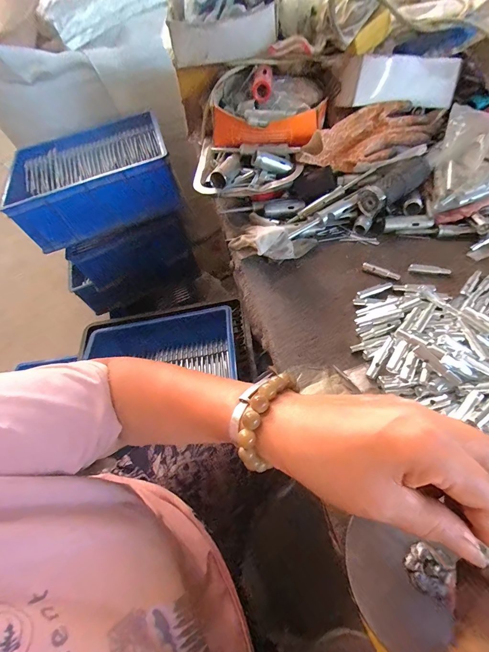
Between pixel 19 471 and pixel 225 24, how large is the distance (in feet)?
2.112

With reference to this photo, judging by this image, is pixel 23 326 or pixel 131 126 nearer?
pixel 131 126

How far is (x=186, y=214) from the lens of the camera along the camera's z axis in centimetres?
109.8

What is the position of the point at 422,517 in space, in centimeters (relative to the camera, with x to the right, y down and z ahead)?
(10.0, 10.7, 16.8)

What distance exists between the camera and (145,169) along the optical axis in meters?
0.706

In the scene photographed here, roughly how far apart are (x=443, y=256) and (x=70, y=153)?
970mm

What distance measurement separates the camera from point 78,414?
0.247 m

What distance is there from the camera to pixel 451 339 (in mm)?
326

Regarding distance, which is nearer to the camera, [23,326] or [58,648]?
[58,648]

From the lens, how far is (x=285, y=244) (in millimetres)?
440

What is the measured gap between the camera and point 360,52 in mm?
455

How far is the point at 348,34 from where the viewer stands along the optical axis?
438mm

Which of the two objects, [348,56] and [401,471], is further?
[348,56]

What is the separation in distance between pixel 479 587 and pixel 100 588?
0.808ft

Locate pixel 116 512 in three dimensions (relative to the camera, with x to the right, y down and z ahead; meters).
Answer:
(-0.113, 0.164, 0.264)

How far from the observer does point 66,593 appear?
0.624ft

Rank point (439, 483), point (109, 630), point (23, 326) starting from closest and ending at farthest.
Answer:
point (439, 483) → point (109, 630) → point (23, 326)

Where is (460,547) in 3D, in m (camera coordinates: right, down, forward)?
(0.122, 0.125, 0.170)

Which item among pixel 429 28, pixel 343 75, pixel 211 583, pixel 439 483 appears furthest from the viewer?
pixel 343 75

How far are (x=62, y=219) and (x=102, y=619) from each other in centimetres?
77.2

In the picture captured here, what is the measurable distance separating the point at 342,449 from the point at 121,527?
209mm

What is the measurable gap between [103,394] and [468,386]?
0.353m

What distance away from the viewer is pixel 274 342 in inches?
15.16
